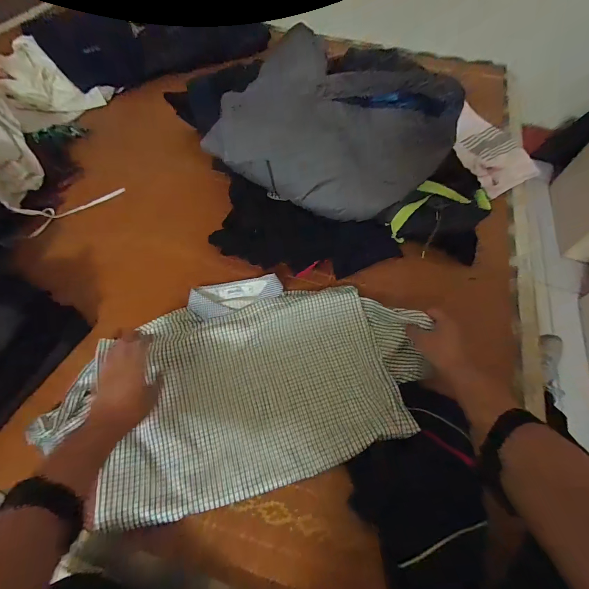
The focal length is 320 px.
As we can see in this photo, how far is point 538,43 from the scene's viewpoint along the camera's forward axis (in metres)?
1.360

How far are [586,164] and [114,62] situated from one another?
5.746ft

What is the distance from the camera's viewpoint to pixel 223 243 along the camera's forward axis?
0.771 metres

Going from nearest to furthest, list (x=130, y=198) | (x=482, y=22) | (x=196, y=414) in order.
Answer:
(x=196, y=414) → (x=130, y=198) → (x=482, y=22)

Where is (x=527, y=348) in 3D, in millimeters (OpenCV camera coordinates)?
(473, 109, 653)

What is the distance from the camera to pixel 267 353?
1.991 feet

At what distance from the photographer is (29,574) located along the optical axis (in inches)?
10.16

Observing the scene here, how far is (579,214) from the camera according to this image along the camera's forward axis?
1.292 meters

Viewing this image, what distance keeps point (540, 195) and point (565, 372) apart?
0.778 m

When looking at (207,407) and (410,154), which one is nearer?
(207,407)

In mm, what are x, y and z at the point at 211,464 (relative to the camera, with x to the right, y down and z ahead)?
(-132, 272, 514)

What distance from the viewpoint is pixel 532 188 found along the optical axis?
1358 mm

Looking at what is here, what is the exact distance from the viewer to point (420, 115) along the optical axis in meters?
0.673

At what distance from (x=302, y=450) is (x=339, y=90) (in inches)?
27.37

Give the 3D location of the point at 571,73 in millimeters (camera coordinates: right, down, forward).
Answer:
(1111, -884, 1291)

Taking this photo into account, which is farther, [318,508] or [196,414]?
[196,414]

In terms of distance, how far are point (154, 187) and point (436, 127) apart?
0.751 metres

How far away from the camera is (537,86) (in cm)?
142.6

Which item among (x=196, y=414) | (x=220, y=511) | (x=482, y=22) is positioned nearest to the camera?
(x=220, y=511)

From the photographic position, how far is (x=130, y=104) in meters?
1.059

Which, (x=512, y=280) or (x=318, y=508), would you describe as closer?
(x=318, y=508)

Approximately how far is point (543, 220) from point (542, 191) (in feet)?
0.631

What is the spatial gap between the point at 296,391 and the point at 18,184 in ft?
2.587
